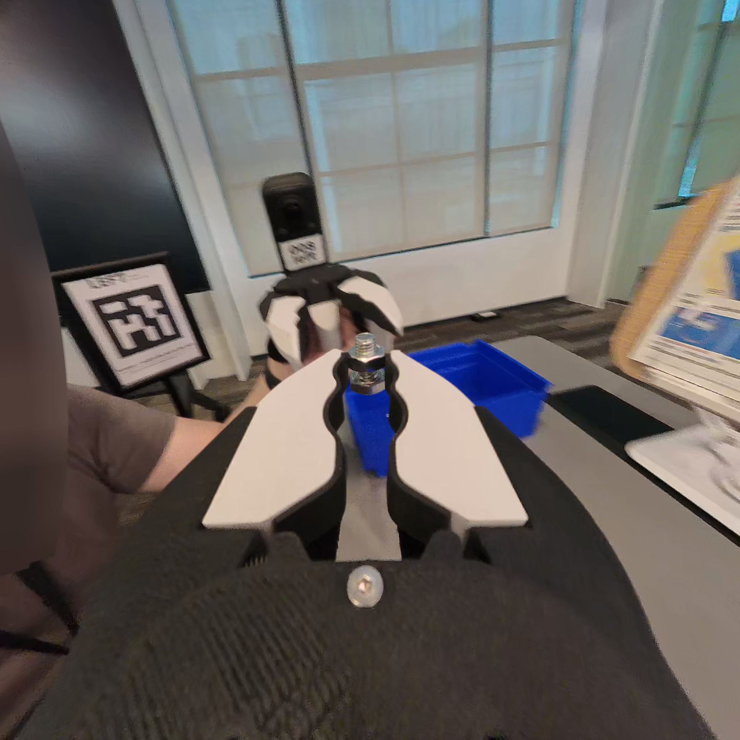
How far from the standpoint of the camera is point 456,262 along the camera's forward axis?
3001 millimetres

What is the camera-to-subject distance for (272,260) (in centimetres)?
276.7

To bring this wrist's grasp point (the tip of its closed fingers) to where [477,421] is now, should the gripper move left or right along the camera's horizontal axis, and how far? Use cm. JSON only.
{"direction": "right", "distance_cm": 3.2}

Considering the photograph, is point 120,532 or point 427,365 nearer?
point 120,532

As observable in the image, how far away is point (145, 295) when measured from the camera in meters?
0.784

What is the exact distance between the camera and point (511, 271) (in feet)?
10.274

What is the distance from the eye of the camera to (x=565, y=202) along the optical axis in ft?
9.651

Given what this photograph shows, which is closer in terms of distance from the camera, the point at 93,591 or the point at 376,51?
the point at 93,591

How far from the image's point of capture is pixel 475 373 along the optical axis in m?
0.660

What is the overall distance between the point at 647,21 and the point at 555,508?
3.760 m

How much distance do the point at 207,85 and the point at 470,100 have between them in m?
2.032

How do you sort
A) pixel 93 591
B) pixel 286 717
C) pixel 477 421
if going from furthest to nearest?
pixel 93 591 → pixel 477 421 → pixel 286 717

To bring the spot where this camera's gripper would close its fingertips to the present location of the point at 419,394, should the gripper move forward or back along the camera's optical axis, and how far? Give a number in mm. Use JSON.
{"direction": "back", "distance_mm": 45}

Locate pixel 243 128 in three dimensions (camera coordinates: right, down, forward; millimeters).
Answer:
(-962, -1844, 2367)

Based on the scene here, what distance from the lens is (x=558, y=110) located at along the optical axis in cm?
267.4

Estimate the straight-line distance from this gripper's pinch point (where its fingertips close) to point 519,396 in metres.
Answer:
0.377

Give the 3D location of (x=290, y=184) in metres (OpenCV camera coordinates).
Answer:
(-0.064, -0.151, 0.252)

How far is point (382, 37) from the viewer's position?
2.300 metres

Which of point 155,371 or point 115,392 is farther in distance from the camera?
point 155,371

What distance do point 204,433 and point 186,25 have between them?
3.087 metres

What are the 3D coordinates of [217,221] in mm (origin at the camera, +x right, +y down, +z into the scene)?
(-1226, -1192, 2497)

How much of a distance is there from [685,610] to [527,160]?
346.6 centimetres

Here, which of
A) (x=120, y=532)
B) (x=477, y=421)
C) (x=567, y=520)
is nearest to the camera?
(x=567, y=520)

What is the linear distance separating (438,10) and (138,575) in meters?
3.540

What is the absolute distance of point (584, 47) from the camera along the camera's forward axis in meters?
2.468

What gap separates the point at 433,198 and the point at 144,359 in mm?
2756

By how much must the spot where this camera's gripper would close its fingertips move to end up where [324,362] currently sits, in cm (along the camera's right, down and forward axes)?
(-1.6, 0.4, -2.8)
